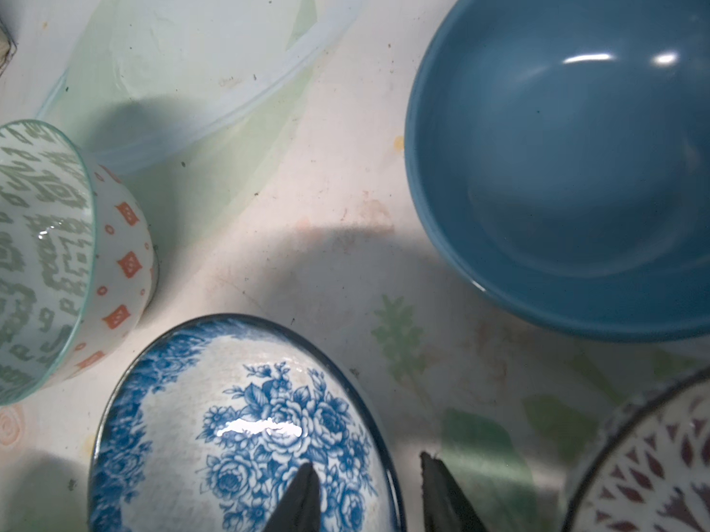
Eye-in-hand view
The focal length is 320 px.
The white lattice bowl @ column 43, row 262 is located 208 mm from the end effector's fingertips.
The plain blue bowl @ column 612, row 120 is located 144 mm from the end effector's fingertips.
